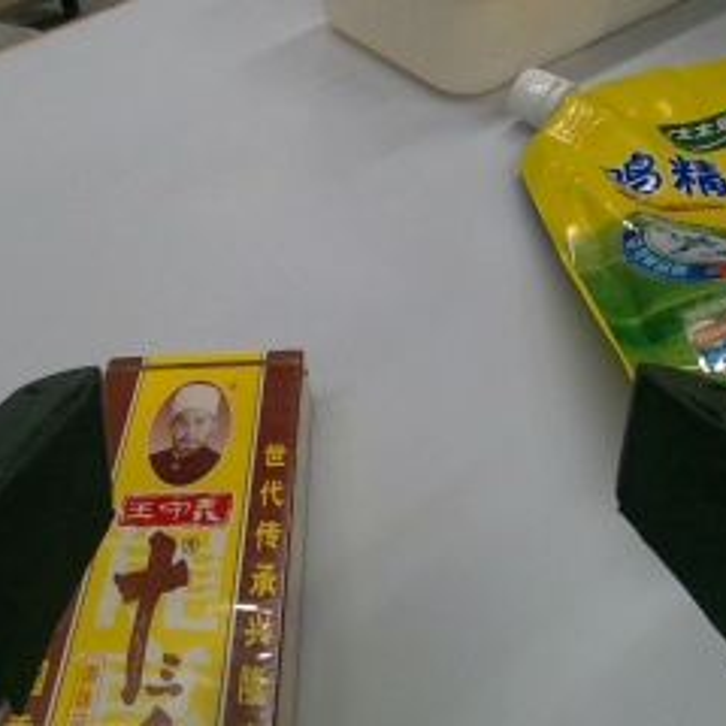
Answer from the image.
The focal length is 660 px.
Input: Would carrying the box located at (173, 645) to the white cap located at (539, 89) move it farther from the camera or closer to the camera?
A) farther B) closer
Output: A) farther
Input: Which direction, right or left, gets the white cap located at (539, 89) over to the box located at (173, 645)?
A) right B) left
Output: B) left
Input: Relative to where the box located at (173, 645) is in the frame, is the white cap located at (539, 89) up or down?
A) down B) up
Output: B) up
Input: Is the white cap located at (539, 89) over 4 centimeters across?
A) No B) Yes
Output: A) No
